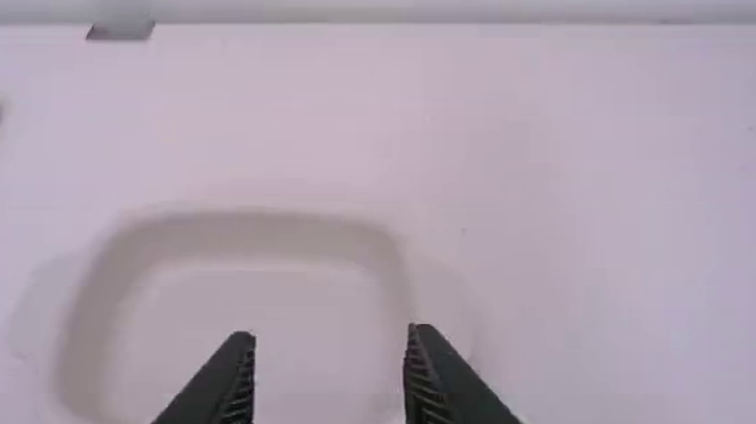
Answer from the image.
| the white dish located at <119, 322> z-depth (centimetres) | 30.6 |
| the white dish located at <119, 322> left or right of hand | left |
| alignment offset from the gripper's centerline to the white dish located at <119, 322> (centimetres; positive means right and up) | -12.5, -14.4 |
